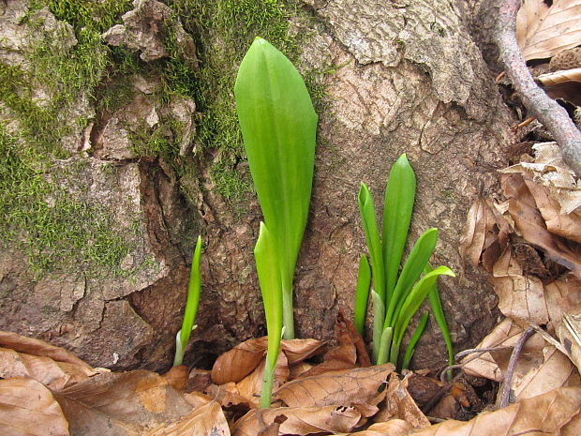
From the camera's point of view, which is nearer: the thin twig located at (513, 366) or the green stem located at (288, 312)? The thin twig.
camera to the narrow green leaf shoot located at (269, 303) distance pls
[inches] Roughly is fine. 14 in.
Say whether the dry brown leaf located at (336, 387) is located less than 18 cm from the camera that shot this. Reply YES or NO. NO.
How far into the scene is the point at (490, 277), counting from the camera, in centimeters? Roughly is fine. 37 cm.
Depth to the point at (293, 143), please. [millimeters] 363 mm.
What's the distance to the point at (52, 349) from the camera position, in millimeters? 380 mm.
